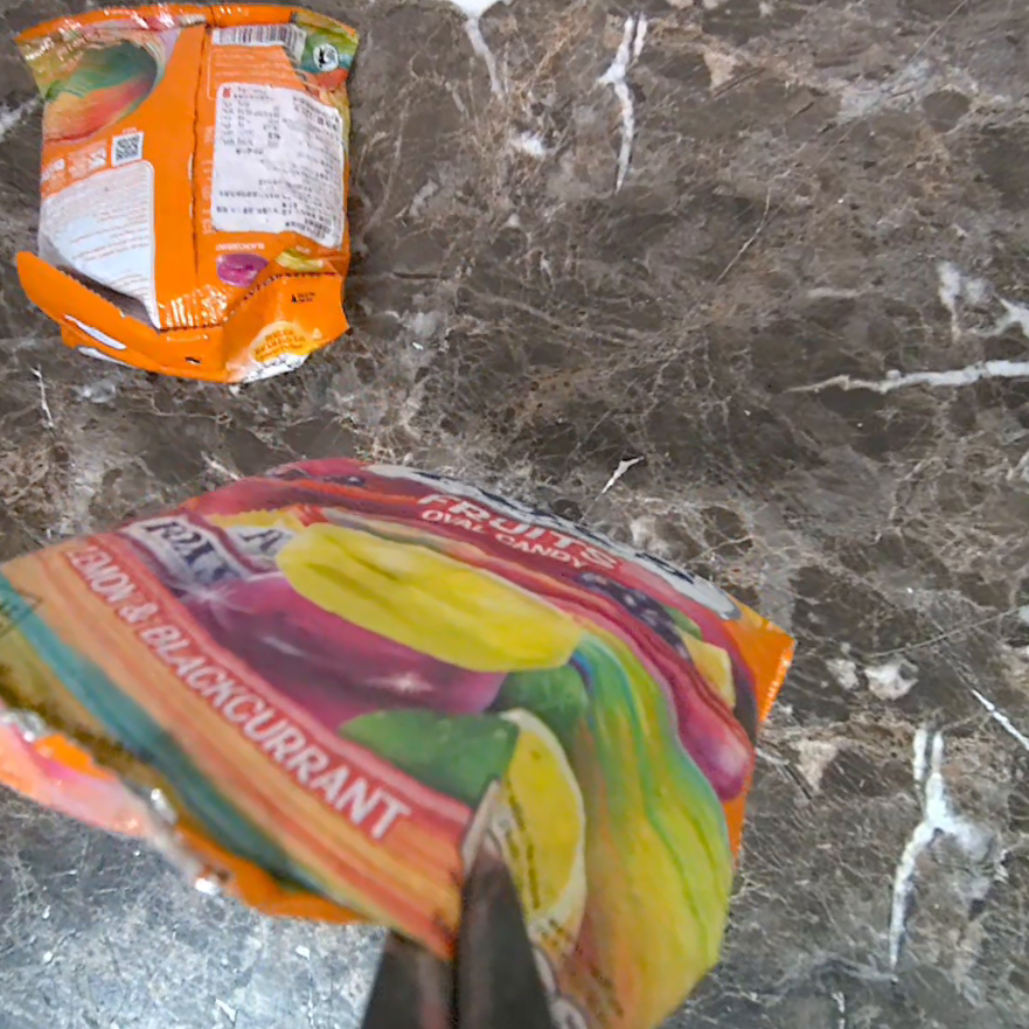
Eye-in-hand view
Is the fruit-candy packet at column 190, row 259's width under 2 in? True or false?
False
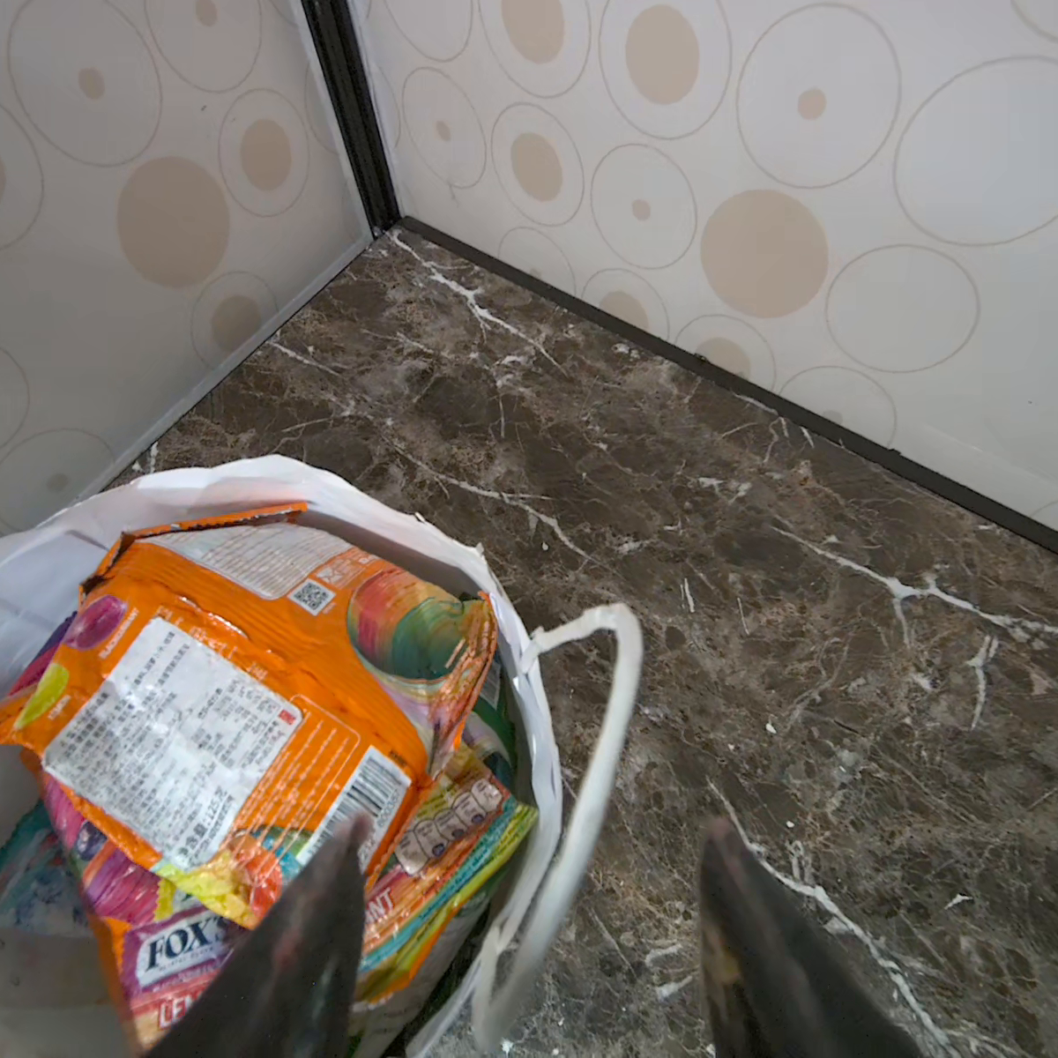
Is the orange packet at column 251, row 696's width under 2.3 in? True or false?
False
